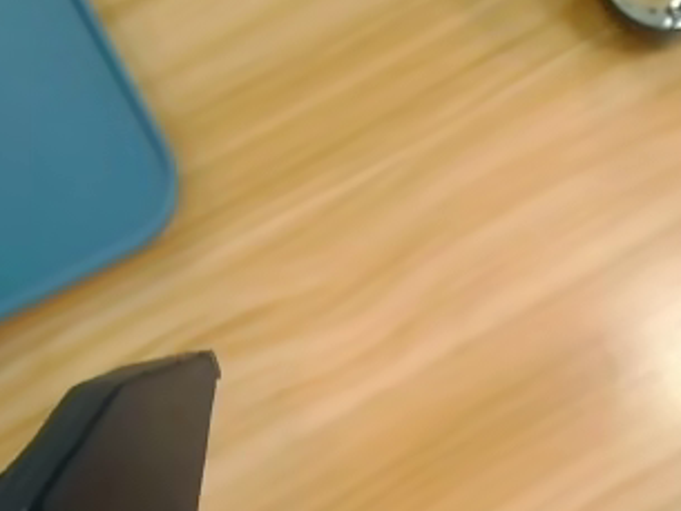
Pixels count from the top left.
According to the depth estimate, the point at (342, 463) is 0.298 meters from the camera.
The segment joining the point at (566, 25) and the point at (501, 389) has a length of 0.174 meters.
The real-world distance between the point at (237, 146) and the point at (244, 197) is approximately 0.024 meters.
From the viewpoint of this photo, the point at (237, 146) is 0.334 meters away.
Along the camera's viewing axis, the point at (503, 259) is 0.308 meters out.
